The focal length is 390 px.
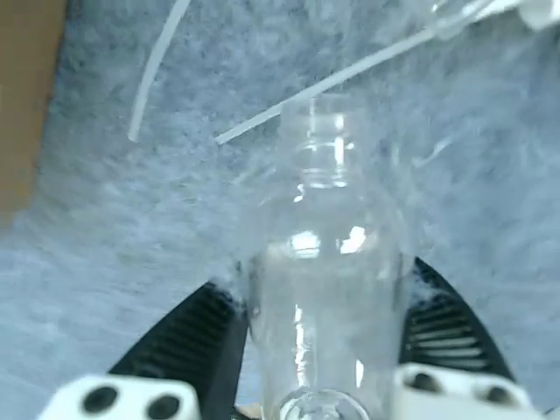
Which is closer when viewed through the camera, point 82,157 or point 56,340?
point 82,157

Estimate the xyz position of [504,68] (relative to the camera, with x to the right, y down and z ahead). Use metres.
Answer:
(0.075, -0.047, 0.132)

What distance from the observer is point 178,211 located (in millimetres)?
179

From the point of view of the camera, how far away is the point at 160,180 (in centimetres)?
17.0

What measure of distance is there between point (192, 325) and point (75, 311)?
6.33 inches

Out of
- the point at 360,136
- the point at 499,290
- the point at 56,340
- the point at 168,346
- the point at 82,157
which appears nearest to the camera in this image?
the point at 168,346

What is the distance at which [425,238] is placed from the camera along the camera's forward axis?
176mm

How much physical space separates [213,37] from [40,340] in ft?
0.720

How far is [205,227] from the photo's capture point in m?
0.183

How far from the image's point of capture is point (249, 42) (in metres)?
0.134

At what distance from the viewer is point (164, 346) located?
0.301 feet

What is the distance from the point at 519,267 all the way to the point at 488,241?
23mm

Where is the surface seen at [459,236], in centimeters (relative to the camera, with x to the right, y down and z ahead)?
(7.9, 1.2, 17.4)

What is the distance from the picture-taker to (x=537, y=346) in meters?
0.212

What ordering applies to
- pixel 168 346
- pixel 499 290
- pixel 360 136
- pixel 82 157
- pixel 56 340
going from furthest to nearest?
pixel 56 340, pixel 499 290, pixel 82 157, pixel 360 136, pixel 168 346

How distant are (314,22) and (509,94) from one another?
72 millimetres

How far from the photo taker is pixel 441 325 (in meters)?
0.094

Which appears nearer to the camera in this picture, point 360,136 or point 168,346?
point 168,346

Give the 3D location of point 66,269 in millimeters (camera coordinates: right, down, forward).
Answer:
(-111, 32, 207)

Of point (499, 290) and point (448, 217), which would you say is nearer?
point (448, 217)

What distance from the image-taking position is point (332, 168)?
149 mm

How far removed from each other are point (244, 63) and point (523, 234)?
5.38 inches

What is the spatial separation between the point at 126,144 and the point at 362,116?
0.094m
